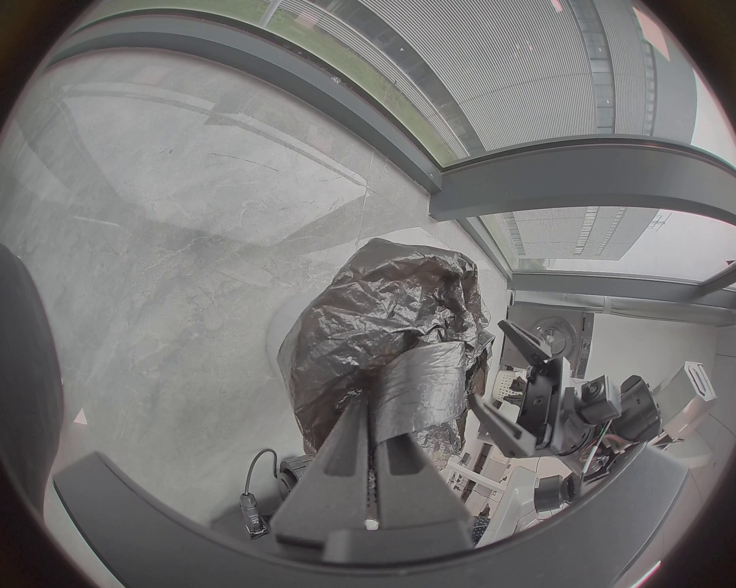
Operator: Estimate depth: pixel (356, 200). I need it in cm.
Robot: By my estimate, pixel (356, 200) is 38.3 cm from the camera.
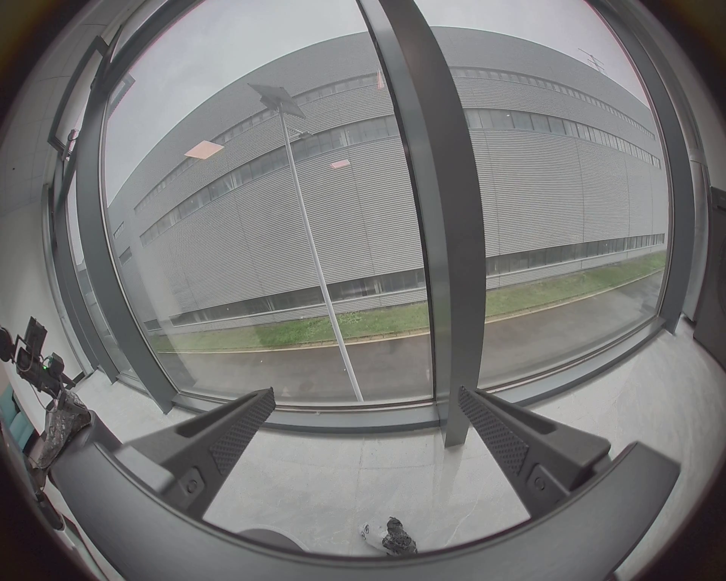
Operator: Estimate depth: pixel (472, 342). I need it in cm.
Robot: By my estimate, pixel (472, 342) is 32.2 cm from the camera.
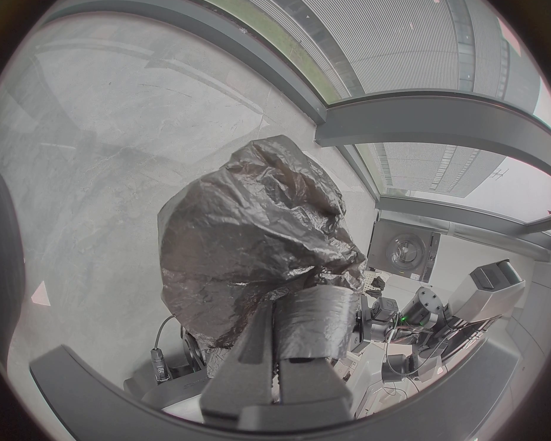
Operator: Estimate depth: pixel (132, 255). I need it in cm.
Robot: By my estimate, pixel (132, 255) is 22.9 cm from the camera.
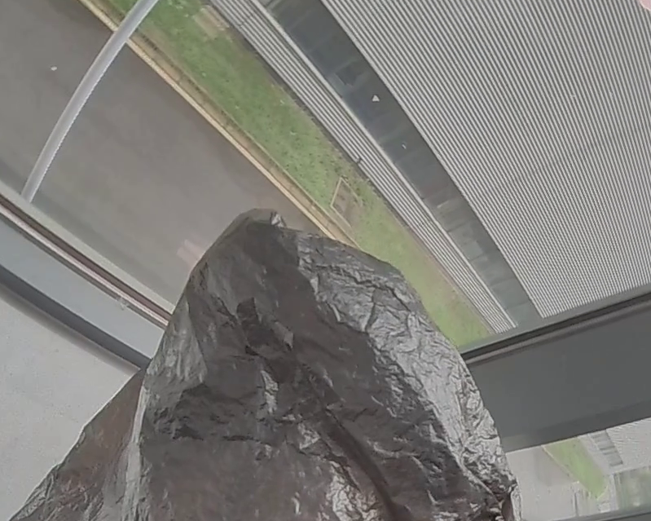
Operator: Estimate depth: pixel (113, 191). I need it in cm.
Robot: By my estimate, pixel (113, 191) is 54.0 cm from the camera.
